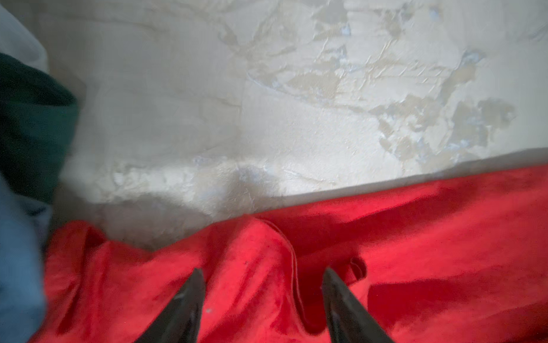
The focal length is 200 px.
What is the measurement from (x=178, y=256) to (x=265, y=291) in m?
0.062

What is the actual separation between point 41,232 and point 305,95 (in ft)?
0.605

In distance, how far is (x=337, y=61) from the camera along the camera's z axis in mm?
158

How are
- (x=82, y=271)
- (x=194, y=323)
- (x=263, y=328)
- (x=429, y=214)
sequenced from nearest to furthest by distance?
1. (x=194, y=323)
2. (x=82, y=271)
3. (x=263, y=328)
4. (x=429, y=214)

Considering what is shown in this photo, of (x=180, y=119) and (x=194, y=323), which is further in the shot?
(x=180, y=119)

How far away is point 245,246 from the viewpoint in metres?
0.128

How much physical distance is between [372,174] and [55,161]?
0.763 ft

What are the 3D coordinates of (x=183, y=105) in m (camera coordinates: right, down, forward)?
(-0.069, -0.047, 0.145)

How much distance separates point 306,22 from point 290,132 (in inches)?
3.17

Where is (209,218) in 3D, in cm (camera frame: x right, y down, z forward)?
(-5.2, 3.5, 15.7)

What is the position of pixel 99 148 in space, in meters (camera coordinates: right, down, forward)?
(-0.129, -0.016, 0.139)

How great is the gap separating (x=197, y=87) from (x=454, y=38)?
0.216m

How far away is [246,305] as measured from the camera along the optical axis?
5.36 inches

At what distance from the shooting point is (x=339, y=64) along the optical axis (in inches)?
6.24

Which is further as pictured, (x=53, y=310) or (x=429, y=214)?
(x=429, y=214)

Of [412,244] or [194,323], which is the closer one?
[194,323]

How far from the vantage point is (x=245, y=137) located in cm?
15.4

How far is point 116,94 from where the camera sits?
0.137 meters

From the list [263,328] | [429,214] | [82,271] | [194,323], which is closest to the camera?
[194,323]

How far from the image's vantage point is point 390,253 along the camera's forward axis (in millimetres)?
165

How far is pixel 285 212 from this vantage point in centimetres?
15.6

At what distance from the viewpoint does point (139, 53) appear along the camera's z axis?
13.6cm

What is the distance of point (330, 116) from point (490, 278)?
197mm
